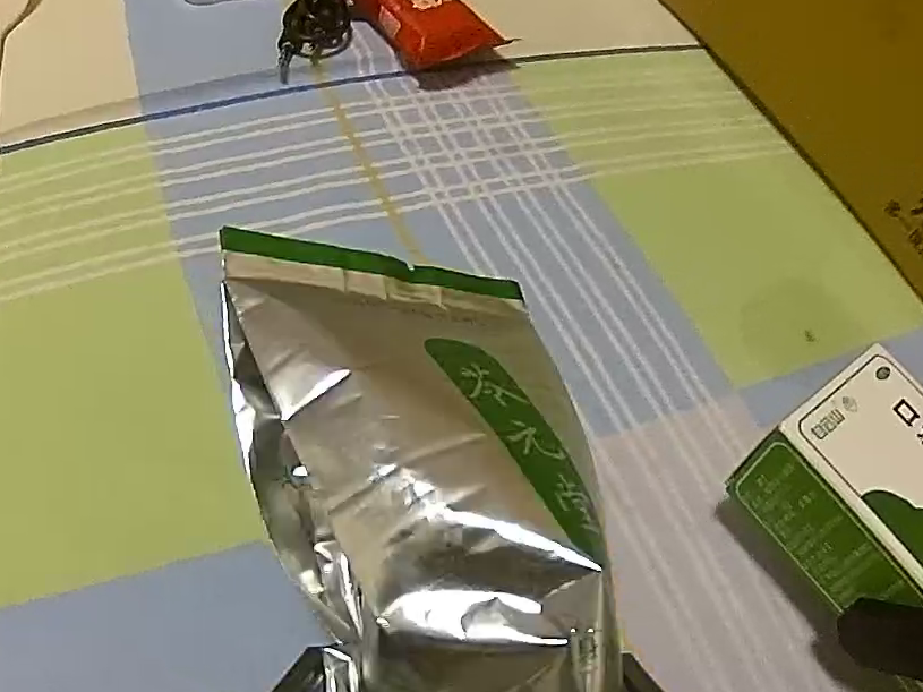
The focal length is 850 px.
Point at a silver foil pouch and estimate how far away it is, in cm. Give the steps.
Position in the image: (413, 449)
Endpoints: (292, 574), (604, 540)
Apparent span = sqrt((604 - 292)^2 + (574 - 540)^2) = 314 px
Physical span: about 5.2 cm
Depth = focal length * physical span / apparent span = 850 * 5.2 / 314 = 14.1 cm
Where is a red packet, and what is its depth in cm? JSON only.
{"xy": [433, 30], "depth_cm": 29.3}
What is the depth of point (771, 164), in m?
0.322
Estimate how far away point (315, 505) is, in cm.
13.7
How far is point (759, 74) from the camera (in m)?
0.333
